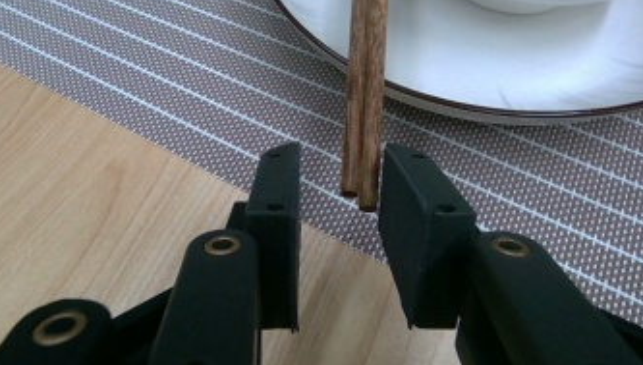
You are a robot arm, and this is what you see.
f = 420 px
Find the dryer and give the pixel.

I can't spot any dryer.

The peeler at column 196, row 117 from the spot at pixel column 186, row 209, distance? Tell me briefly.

This photo doesn't show any peeler.

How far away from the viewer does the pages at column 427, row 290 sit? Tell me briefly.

I can't spot any pages.

Looking at this photo, what's the depth of the plate at column 568, row 80? Answer in a sentence.

The plate at column 568, row 80 sits 0.149 m from the camera.

Based on this photo, what's the distance between the spot at pixel column 292, row 153 and the spot at pixel column 369, row 72? Answer in a sentence.

In the real scene, the spot at pixel column 292, row 153 and the spot at pixel column 369, row 72 are separated by 0.028 m, point to point.

